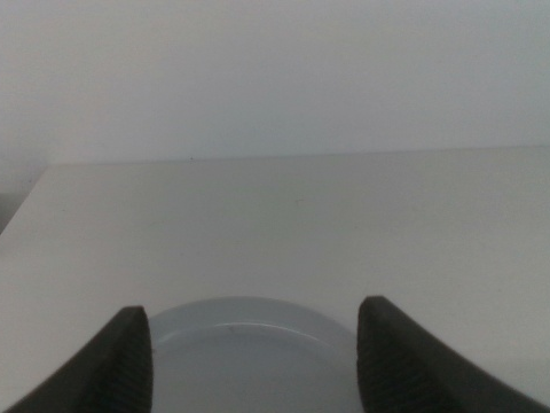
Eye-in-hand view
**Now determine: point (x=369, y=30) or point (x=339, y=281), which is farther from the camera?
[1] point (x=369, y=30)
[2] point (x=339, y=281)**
[1] point (x=369, y=30)

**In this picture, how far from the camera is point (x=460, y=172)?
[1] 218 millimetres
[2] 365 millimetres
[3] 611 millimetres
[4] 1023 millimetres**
[3] 611 millimetres

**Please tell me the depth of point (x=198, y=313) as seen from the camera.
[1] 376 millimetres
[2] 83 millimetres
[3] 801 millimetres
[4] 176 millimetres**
[1] 376 millimetres

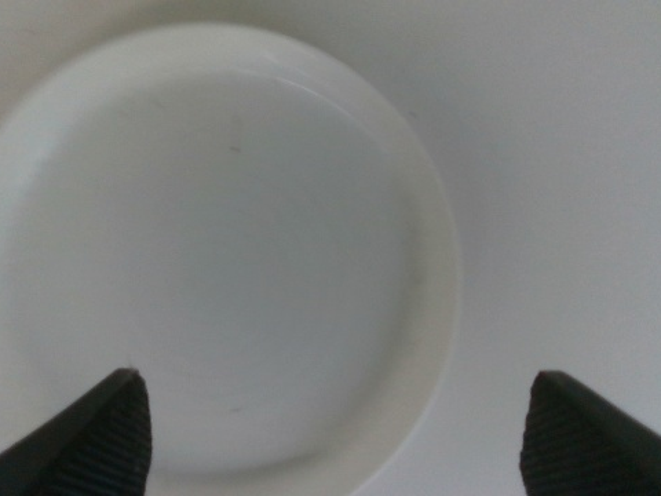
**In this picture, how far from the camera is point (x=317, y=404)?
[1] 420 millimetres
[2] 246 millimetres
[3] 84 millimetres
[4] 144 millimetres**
[2] 246 millimetres

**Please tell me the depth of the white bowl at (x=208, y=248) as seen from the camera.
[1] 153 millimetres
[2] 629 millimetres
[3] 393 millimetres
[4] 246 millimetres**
[4] 246 millimetres

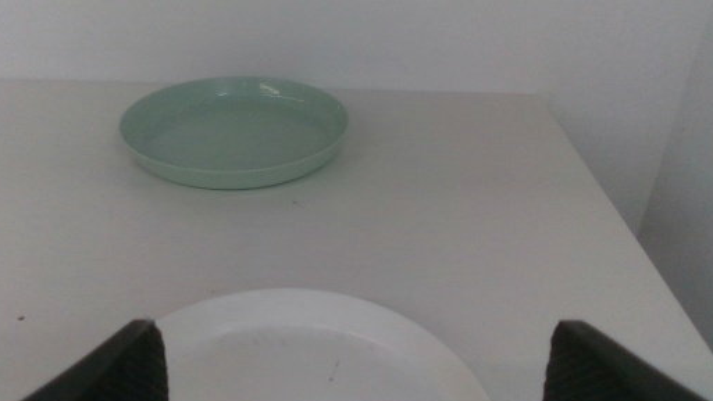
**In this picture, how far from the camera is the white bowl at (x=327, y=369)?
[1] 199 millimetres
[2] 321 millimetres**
[2] 321 millimetres

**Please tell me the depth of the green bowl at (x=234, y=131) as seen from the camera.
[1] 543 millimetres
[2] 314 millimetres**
[1] 543 millimetres

